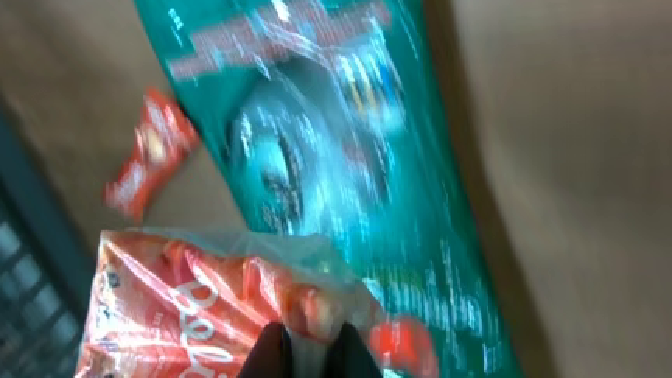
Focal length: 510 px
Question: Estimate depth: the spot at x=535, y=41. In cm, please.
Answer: The spot at x=535, y=41 sits about 14.9 centimetres away.

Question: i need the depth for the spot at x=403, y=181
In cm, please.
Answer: About 19.0 centimetres.

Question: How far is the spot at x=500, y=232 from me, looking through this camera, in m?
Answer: Approximately 0.197 metres.

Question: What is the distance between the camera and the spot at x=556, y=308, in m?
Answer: 0.204 metres.

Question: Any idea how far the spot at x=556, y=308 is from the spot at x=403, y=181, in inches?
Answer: Estimated: 3.2 inches.

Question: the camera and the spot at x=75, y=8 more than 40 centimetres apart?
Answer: Nope.

